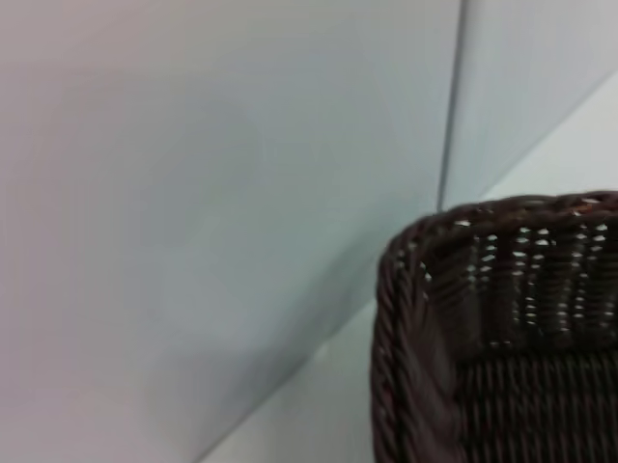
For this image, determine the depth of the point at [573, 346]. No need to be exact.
The point at [573, 346] is at a depth of 39 cm.
